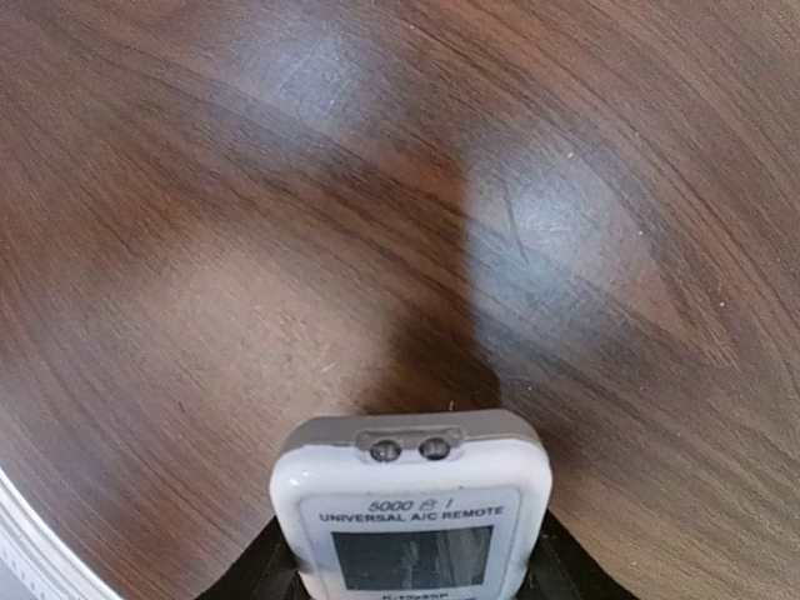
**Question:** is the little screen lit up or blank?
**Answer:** the screen looks dark and blank.

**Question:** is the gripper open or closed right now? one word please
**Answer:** unclear

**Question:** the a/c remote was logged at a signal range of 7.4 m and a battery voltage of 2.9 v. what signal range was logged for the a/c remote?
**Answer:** 7.4 m

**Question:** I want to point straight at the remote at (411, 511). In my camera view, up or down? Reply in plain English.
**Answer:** Judging by the wrist camera, the tool tip reaches alignment with the remote at (411, 511) by moving up.

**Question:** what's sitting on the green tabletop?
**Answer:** the surface isn't green, it's brown with a wood grain look, and there's a white a/c remote over it.

